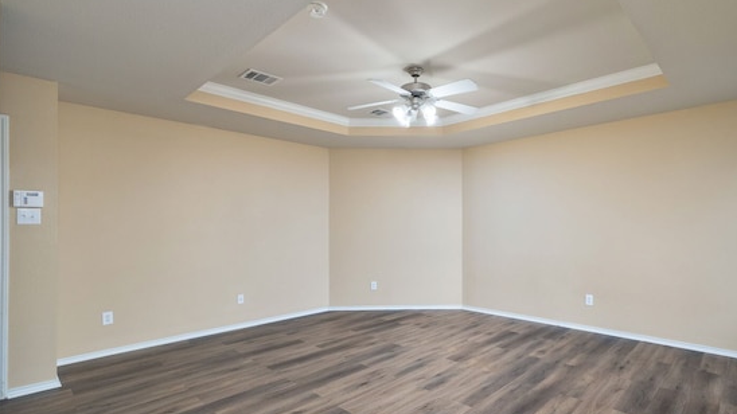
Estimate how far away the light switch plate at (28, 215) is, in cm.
292.2
